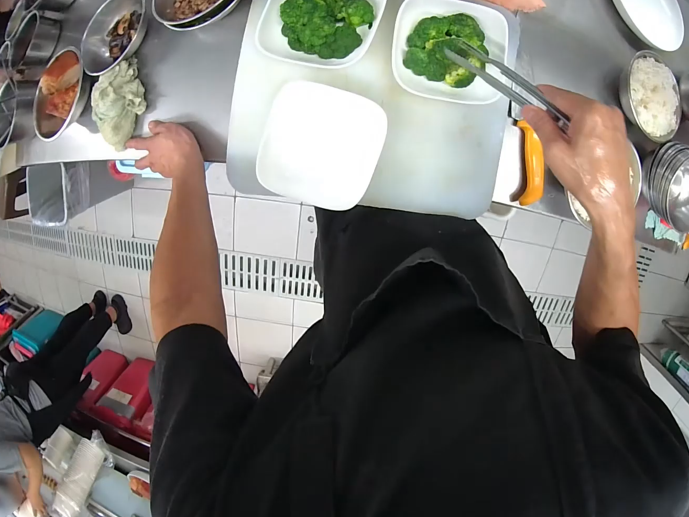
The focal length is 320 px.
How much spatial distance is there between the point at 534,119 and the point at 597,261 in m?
0.146

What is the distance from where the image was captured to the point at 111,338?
1.679 m

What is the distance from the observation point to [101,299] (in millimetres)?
1565

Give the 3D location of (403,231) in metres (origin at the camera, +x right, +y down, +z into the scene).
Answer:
(0.080, -0.037, 0.434)

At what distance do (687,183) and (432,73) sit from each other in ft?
1.744

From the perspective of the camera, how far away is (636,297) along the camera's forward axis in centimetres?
23.3

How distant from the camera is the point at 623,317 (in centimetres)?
23.5

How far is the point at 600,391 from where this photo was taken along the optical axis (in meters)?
0.176

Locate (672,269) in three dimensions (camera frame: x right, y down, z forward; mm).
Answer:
(2304, 54, 1389)

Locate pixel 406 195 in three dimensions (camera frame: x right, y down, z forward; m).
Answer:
(0.084, -0.087, 0.430)

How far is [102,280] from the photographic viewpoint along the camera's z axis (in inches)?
61.59

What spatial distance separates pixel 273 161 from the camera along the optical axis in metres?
0.398

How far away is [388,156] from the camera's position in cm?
42.1

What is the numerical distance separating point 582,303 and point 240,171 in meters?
0.474

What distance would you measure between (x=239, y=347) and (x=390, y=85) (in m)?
1.580

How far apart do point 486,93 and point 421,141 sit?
117 millimetres

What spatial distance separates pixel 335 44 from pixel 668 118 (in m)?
0.560

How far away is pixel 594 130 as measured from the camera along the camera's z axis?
17.7cm
